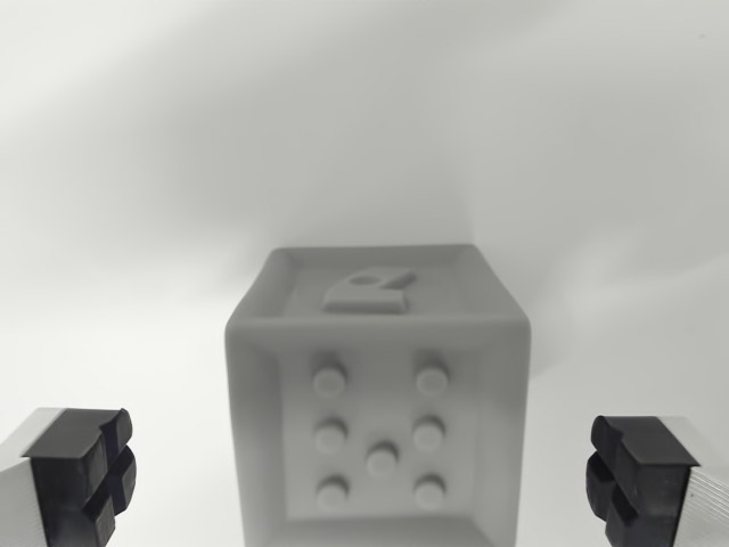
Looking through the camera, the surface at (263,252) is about 15 cm away.
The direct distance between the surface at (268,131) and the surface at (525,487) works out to 13 cm.
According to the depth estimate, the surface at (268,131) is 14 cm from the camera.
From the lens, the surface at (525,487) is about 17 cm away.
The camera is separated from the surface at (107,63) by 14 cm.
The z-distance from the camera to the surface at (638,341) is 16 cm.
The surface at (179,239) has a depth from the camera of 15 cm.
